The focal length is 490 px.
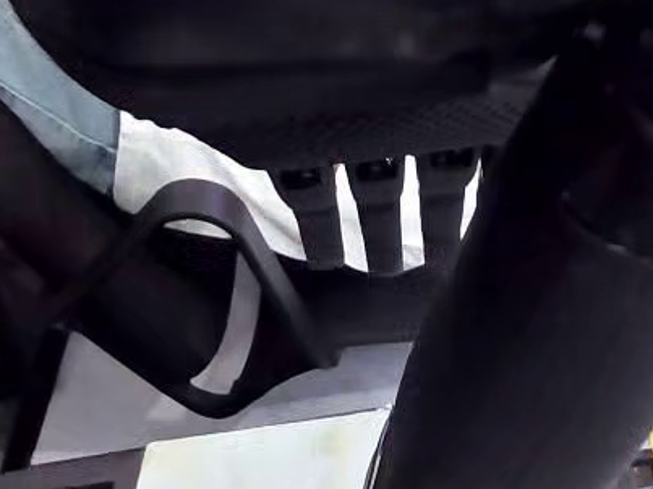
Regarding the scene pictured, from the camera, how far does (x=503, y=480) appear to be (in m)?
0.057

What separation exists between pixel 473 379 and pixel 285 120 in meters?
0.039

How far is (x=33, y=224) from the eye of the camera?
50.6 centimetres

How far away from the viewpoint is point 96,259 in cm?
48.7

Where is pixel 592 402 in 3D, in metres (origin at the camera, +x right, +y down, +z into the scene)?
(0.029, 0.017, 0.049)

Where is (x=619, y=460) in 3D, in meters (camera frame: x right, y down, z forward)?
(0.037, 0.027, 0.054)

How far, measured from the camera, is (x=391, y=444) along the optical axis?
7.0cm

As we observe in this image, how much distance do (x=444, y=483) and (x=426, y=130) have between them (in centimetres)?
4.8

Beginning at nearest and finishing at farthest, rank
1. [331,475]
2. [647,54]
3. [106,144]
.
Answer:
[647,54] → [331,475] → [106,144]

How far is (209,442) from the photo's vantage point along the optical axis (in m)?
0.280

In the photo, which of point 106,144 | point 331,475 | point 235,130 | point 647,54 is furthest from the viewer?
point 106,144

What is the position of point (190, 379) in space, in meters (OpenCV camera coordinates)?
(-0.183, 0.187, 0.701)

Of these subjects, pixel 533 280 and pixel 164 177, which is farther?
pixel 164 177

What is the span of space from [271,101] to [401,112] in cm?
1.5

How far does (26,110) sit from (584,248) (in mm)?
561

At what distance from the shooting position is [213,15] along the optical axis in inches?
1.96

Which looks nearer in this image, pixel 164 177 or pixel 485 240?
pixel 485 240

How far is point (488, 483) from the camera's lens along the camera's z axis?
5.8cm

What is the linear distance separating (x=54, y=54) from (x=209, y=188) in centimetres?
40.9

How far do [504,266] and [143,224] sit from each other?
43.6cm

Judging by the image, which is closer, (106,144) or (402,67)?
(402,67)

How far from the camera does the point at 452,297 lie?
0.059 m

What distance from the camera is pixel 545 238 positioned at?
0.046m
